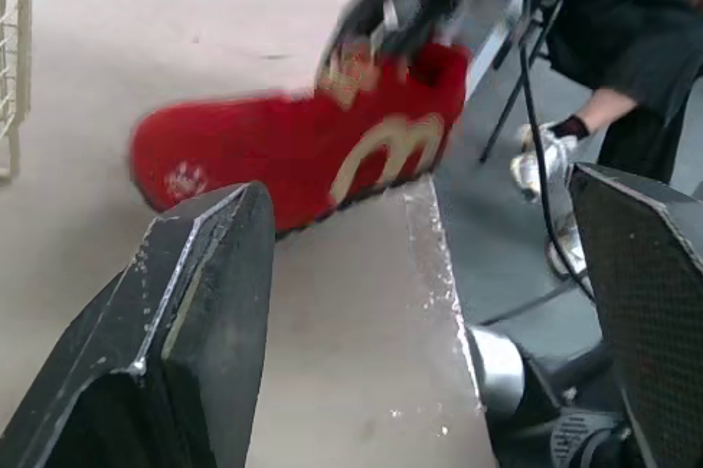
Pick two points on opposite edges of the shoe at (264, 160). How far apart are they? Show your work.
Physical span ≈ 14.1 cm
Edge pixels: (141, 192), (462, 110)
Span in the image = √((462 − 141)² + (192 − 110)²) = 331 px
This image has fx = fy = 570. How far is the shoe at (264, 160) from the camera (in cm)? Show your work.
Distance = focal length × physical span / span in the image = 570 × 14.1 / 331 = 24.3 cm
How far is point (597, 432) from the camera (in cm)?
35.3
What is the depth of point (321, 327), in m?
0.24
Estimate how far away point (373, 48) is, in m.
0.23
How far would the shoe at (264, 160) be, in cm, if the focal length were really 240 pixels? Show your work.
Distance = focal length × physical span / span in the image = 240 × 14.1 / 331 = 10.2 cm
